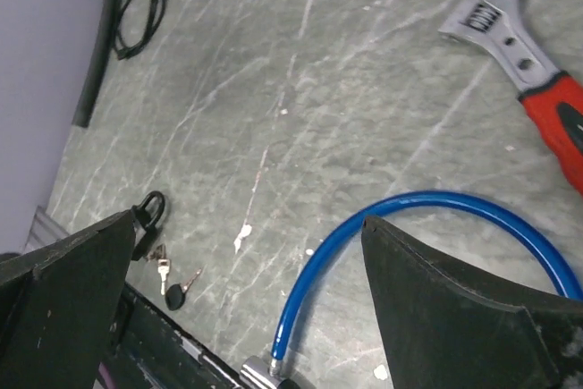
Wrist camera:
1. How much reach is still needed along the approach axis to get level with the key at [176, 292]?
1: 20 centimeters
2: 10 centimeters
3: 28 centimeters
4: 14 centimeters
2
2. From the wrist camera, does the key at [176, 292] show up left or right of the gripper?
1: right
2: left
2
